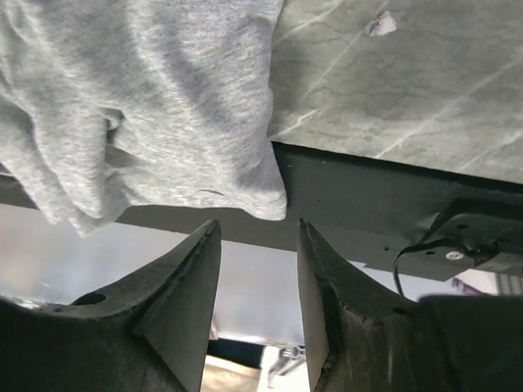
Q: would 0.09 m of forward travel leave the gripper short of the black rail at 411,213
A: No
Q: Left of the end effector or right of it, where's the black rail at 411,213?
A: Right
